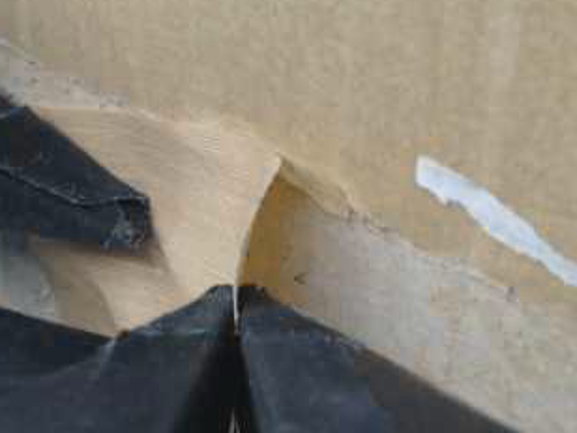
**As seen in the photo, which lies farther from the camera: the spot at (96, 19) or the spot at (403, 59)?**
I think the spot at (96, 19).

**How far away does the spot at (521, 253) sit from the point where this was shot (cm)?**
The depth is 12.6cm.

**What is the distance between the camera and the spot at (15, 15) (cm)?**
It's roughly 18.7cm from the lens.

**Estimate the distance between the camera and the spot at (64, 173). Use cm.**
I'd estimate 16.0cm.

